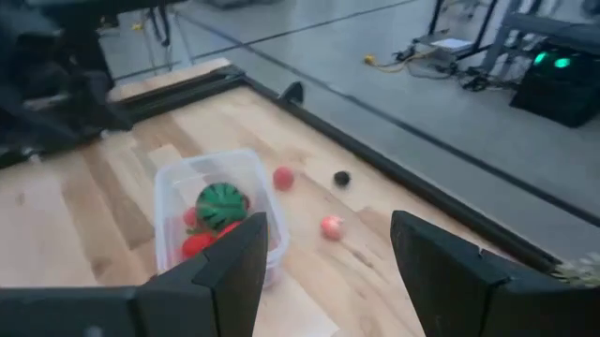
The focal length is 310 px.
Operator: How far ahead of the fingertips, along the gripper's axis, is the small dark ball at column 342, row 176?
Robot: 34.0 cm
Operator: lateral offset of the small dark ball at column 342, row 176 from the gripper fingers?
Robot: 5.3 cm right
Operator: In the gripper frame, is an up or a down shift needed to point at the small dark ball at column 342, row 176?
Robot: down
